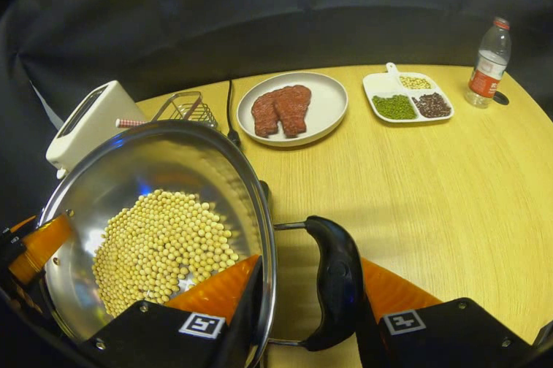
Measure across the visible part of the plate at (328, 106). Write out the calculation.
Physical span ≈ 20.4 cm
Edges: (237, 109), (345, 109)
Span in pixels = 345 - 237 = 108 px
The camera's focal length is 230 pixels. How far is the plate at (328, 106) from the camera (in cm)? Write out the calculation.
Distance = focal length * physical span / span in pixels = 230 * 20.4 / 108 = 43.4 cm
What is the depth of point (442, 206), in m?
0.271
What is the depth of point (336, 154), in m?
0.361
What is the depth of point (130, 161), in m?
0.202
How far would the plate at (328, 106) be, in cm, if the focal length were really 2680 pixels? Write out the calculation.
Distance = focal length * physical span / span in pixels = 2680 * 20.4 / 108 = 506.2 cm
